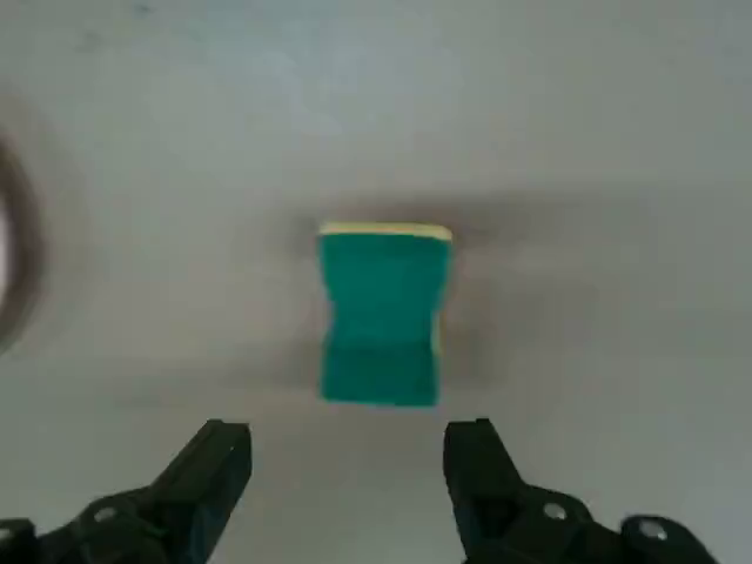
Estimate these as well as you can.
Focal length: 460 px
Set the gripper width for the sponge: how wide is it? That'd be about 5.8 centimetres.
how long the sponge is? It's about 10.2 centimetres long.
Say the depth of the sponge. About 25.1 centimetres from the camera.
